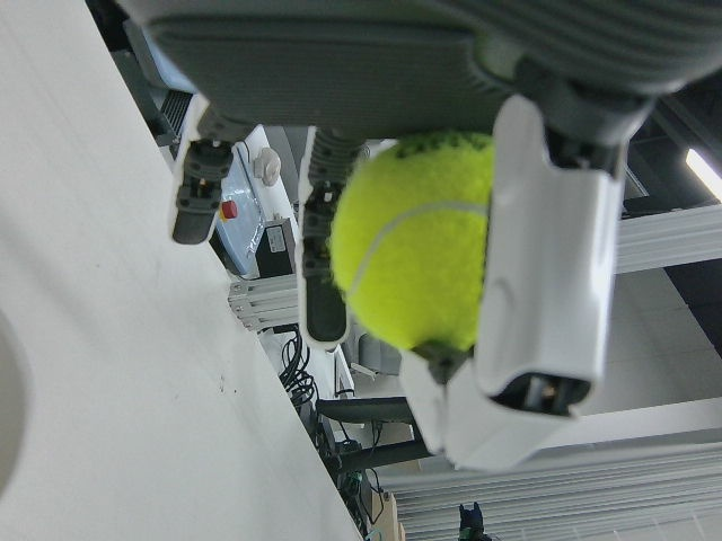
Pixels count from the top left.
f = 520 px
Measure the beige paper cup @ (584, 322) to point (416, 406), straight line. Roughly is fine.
Not visible

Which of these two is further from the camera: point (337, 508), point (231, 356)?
Point (337, 508)

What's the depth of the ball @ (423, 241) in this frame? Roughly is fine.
Around 11 centimetres

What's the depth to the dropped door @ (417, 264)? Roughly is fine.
No dropped door visible

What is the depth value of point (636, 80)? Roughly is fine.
Around 6 centimetres

